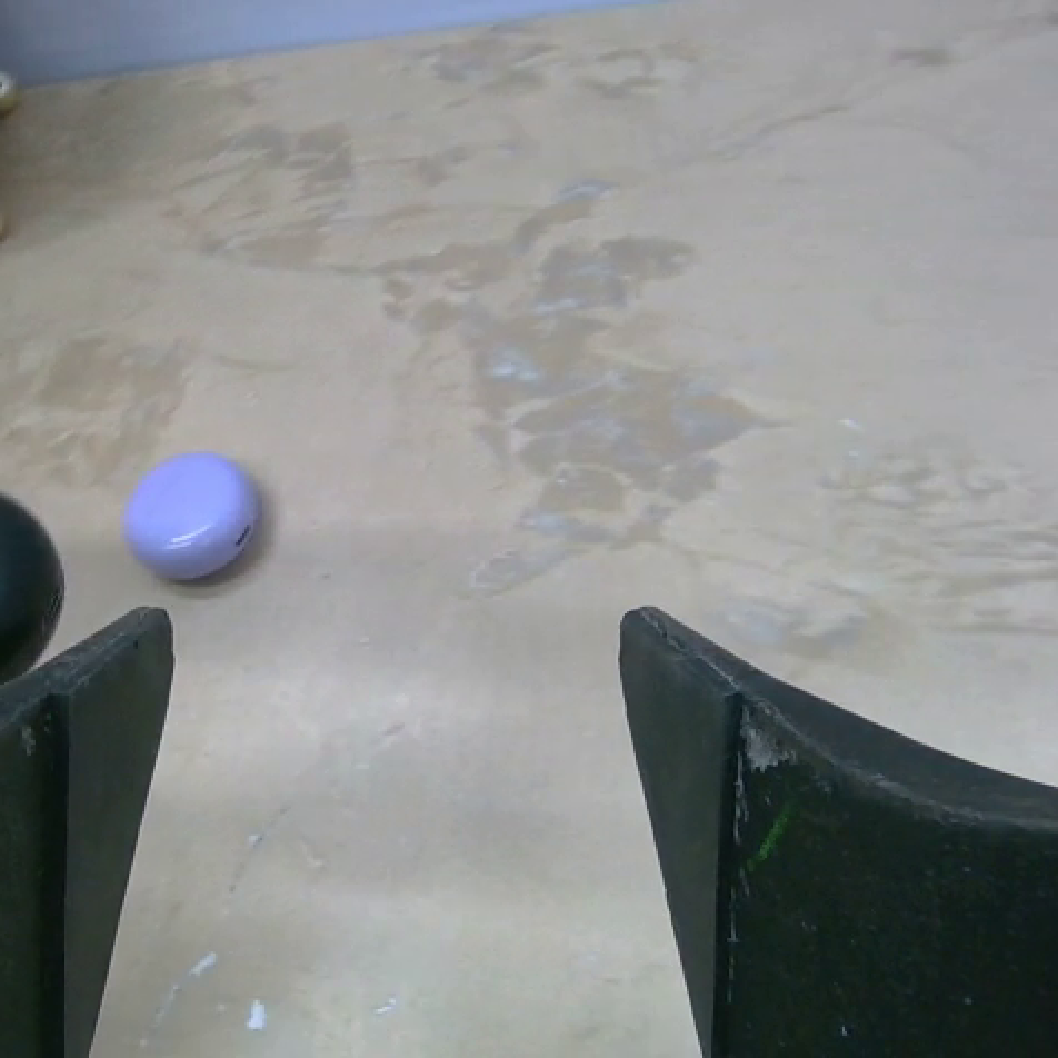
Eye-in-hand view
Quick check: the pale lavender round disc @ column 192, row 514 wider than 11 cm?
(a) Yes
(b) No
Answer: b
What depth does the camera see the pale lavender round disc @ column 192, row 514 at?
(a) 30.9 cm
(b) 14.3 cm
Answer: a
